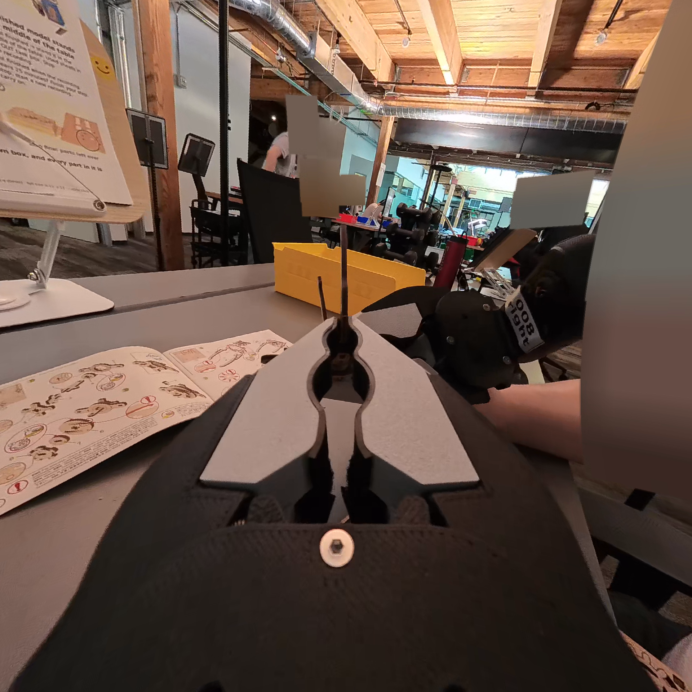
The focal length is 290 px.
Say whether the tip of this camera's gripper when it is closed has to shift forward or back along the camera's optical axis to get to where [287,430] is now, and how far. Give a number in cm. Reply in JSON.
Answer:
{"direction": "back", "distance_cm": 7.6}

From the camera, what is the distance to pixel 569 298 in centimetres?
14.2

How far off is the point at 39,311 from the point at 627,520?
0.81m

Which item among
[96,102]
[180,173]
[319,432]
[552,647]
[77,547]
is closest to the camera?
[552,647]

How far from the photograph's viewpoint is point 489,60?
4504 millimetres

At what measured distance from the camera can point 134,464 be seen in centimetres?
20.6

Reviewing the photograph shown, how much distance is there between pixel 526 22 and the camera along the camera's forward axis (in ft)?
12.03

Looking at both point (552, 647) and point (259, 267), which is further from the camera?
point (259, 267)

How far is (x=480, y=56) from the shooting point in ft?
14.68

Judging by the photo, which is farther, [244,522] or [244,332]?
[244,332]

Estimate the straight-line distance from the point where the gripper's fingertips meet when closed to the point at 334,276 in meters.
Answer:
0.42

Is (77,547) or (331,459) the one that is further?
(331,459)

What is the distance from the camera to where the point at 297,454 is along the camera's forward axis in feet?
0.23

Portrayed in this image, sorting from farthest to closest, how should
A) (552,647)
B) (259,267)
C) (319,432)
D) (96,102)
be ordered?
(259,267)
(96,102)
(319,432)
(552,647)

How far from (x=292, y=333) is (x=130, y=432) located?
0.27 m

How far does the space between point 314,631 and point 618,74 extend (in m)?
6.70

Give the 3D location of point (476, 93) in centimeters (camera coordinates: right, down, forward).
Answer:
(215.6, -418.4, 480.4)

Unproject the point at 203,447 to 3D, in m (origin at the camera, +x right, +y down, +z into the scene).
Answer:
(-0.036, 0.025, 0.072)

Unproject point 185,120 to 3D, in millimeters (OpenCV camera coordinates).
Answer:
(-2371, -3335, 4288)

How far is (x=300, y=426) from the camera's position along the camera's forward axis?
0.254 ft

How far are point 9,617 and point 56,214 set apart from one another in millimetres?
373

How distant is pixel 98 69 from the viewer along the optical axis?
0.36m

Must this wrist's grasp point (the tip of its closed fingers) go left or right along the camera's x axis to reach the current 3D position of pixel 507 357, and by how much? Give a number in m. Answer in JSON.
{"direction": "right", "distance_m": 0.113}

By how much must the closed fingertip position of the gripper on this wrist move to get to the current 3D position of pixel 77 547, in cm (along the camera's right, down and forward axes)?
(-14.4, 12.3, 0.3)

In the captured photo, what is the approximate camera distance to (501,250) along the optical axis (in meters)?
1.22

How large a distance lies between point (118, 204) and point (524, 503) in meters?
0.51

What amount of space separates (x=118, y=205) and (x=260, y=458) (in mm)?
465
